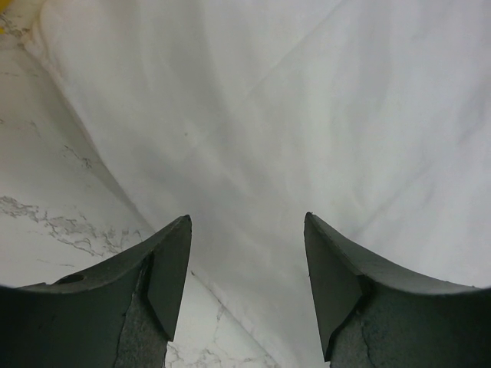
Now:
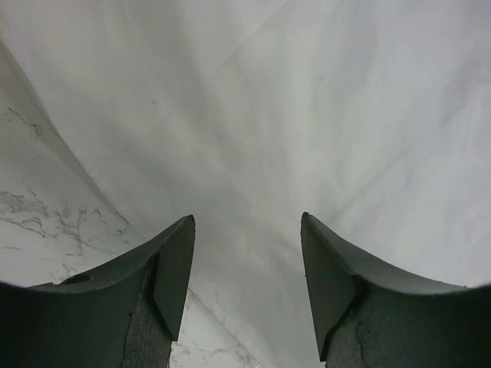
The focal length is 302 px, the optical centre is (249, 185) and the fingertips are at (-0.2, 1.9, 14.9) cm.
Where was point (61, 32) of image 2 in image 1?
[107, 79]
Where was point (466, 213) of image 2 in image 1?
out of view
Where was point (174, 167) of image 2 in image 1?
[204, 190]
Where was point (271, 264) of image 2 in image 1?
[295, 277]
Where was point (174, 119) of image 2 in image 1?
[204, 148]
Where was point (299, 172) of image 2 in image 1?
[320, 191]
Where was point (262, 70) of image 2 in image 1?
[283, 100]
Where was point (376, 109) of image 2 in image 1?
[393, 130]
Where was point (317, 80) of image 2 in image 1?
[335, 107]
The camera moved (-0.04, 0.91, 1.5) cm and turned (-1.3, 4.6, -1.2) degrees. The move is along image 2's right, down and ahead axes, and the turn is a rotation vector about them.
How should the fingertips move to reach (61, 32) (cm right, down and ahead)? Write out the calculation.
In image 1: (107, 79)
Lens distortion: small
With the camera's turn undone = (107, 79) rotated by (1.3, -4.6, 1.2) degrees = (77, 63)
Parallax in y = 63 - 32 = 31 px
Pixels from centre = 63 - 185 = -122 px
Depth = (focal length · move down - pixels from centre · move ahead) / parallax = (302 · 0.91 - (-122) · 1.5) / 31 = (274.82 - (-183)) / 31 = 457.82 / 31 = 14.8 cm
Right of the camera ≈ -9.4 cm
Down from the camera ≈ -7.6 cm
Offset = (right, down, depth) - fingertips = (-9.4, -7.6, 14.8) - (-0.2, 1.9, 14.9) = (-9.2, -9.5, -0.1) cm
Between the fingers? no
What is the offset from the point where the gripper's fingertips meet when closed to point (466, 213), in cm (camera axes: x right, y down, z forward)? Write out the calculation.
In image 1: out of view, so can't triangulate
Estimated depth ≈ 24.4 cm
Right of the camera ≈ 17.8 cm
Down from the camera ≈ 2.3 cm
Offset = (right, down, depth) - fingertips = (17.8, 2.3, 24.4) - (-0.2, 1.9, 14.9) = (18.0, 0.4, 9.5) cm
Between the fingers? no
